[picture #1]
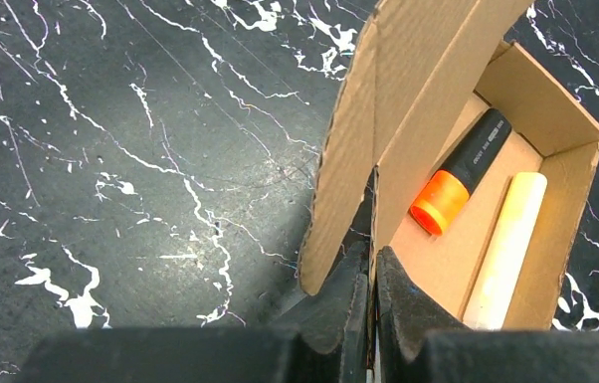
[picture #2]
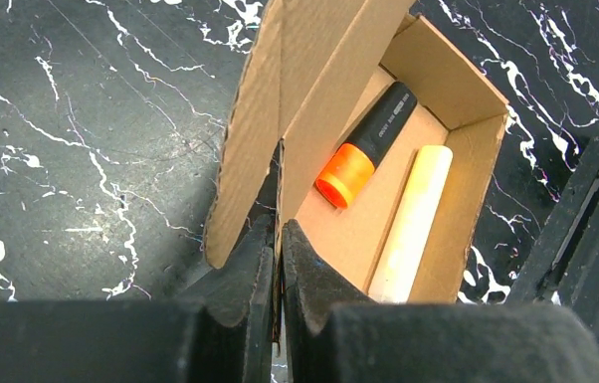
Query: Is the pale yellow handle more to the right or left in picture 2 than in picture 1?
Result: Left.
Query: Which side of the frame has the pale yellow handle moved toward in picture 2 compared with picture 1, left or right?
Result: Left.
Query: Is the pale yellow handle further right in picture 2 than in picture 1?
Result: No.
